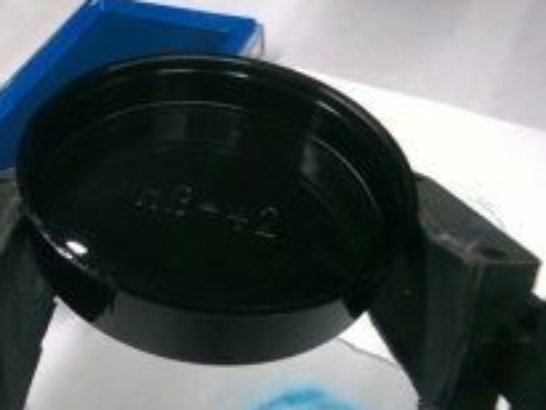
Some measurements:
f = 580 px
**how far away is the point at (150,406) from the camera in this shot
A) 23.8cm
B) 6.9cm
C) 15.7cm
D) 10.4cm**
C

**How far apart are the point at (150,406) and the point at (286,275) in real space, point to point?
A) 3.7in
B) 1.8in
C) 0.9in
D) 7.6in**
A

